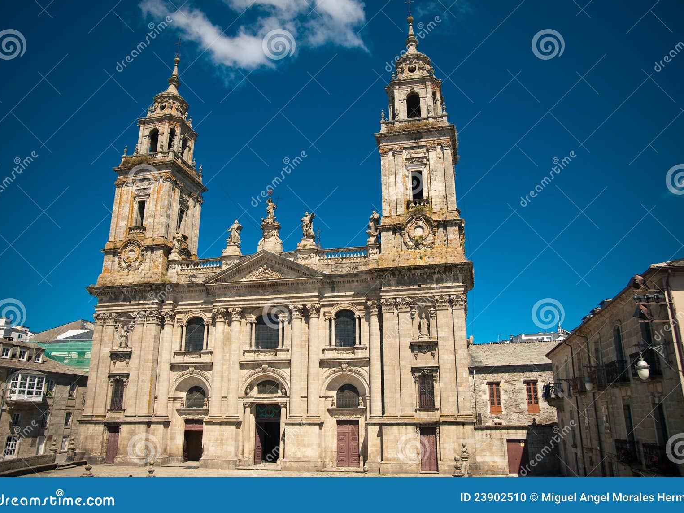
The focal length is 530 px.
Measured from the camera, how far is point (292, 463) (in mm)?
31446

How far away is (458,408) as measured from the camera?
30154 mm

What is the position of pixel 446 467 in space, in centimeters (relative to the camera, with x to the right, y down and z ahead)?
(575, 1164, 2906)

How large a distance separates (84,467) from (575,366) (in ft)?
97.6

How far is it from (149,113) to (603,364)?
3815cm

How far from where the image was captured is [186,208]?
43.1 metres

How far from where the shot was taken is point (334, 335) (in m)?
34.4

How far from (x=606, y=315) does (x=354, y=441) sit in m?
16.5

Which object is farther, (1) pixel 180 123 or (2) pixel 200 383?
(1) pixel 180 123

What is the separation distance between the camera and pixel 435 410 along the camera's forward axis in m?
30.6

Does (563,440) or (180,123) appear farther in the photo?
(180,123)

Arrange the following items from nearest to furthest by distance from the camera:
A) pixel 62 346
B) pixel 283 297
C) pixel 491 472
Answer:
pixel 491 472, pixel 283 297, pixel 62 346

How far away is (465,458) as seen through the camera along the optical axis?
28.5 m

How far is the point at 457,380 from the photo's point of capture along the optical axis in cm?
3062

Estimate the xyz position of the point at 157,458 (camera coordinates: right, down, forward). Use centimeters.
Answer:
(-1182, 1293, 3389)

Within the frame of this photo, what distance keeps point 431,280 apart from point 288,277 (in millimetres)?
9494

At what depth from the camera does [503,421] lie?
4104cm

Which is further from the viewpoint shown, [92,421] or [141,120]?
[141,120]

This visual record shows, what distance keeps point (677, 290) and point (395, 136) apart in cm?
2283

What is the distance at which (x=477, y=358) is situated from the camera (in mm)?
45145

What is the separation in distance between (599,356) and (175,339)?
26795 millimetres

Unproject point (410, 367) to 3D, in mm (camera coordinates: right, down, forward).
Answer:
(4077, 6639, 31475)

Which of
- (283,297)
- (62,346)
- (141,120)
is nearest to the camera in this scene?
(283,297)
